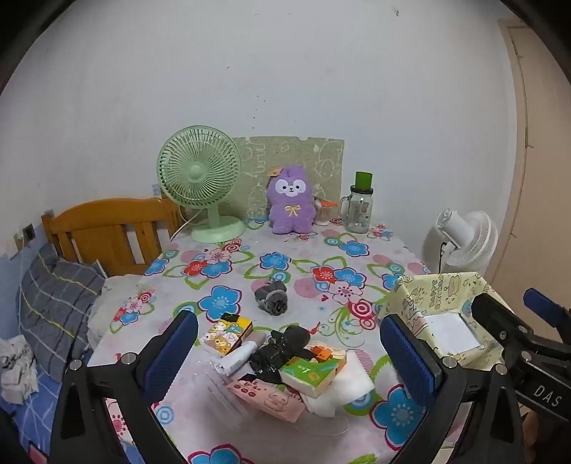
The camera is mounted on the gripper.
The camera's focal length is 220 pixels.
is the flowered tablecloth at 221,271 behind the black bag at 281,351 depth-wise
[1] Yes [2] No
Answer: 1
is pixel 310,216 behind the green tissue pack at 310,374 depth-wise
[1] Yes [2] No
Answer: 1
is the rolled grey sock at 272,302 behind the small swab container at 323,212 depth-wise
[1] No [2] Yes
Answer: 1
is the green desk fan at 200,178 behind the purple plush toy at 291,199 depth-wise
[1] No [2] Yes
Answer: 1
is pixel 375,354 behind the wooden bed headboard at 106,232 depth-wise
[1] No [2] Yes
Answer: 1
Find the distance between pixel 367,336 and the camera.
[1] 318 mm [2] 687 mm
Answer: 1
